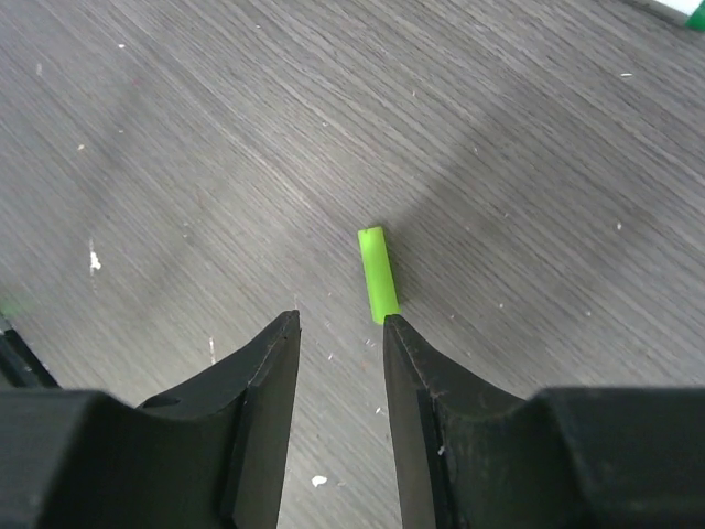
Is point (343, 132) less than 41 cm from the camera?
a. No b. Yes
b.
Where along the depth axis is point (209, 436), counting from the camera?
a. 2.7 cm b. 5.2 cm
b.
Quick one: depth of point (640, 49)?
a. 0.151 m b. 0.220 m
a.
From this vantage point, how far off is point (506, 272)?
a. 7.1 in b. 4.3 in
a.
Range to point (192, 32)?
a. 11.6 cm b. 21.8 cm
b.
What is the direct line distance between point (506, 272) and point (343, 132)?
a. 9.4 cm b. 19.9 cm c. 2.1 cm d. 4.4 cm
a.
